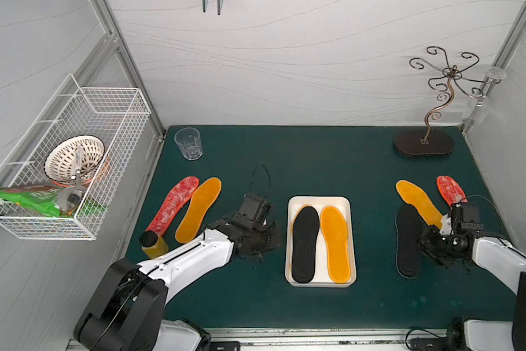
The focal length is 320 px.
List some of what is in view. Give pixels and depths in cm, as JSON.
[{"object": "green plastic toy", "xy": [43, 199], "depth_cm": 56.3}, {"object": "white wire basket", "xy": [59, 175], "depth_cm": 65.5}, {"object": "dark metal jewelry stand", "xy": [417, 142], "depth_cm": 119.3}, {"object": "clear drinking glass", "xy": [188, 139], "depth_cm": 114.9}, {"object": "white plastic strainer", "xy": [72, 159], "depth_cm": 68.1}]
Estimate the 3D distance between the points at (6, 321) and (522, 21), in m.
1.423
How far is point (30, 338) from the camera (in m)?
0.660
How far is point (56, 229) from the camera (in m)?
0.578
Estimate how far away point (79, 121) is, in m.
0.779
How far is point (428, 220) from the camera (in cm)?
99.3
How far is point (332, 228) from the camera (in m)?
0.964
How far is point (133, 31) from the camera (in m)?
0.969
